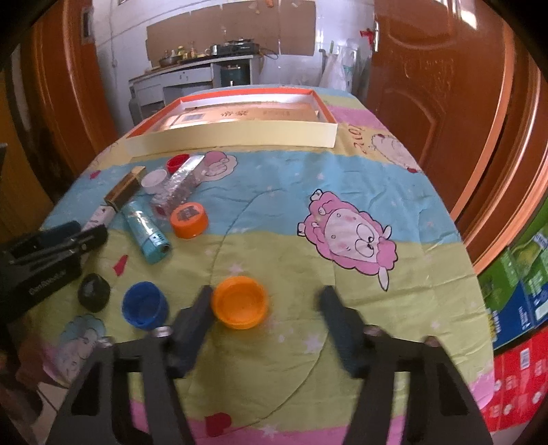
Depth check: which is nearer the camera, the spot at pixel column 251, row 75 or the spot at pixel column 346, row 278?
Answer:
the spot at pixel column 346, row 278
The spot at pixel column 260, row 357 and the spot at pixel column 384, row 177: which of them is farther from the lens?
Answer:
the spot at pixel column 384, row 177
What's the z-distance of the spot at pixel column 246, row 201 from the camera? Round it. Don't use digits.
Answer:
eighteen centimetres
